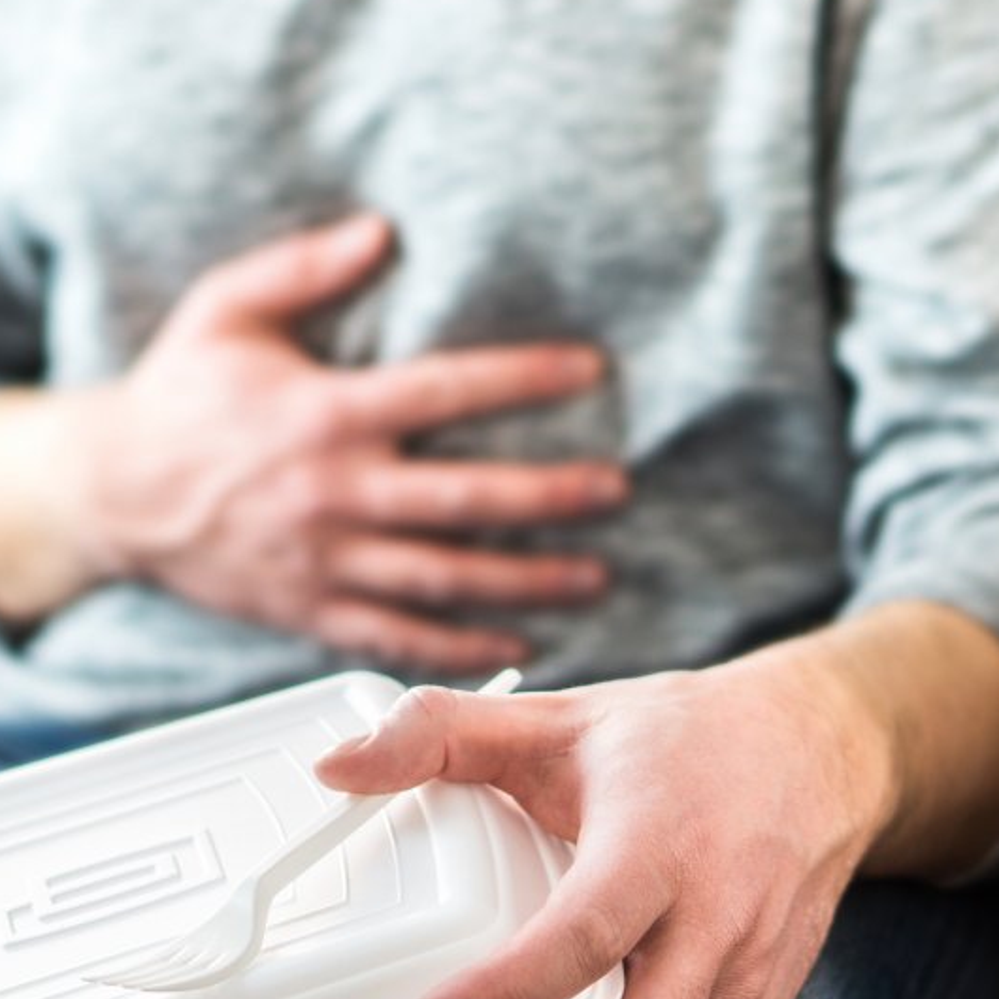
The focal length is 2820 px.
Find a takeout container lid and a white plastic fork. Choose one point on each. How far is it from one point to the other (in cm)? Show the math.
Takeout container lid: at (131, 892), depth ~ 70.6 cm
White plastic fork: at (255, 900), depth ~ 68.1 cm
Offset in the image plane ~ 3.3 cm
Depth offset = 70.6 - 68.1 = 2.5 cm
Straight-line distance = sqrt(offset in the image plane**2 + depth offset**2) = sqrt(3.3**2 + 2.5**2) = 4.1 cm
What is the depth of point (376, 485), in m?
1.007
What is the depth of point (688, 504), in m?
1.012
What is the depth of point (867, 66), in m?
0.951
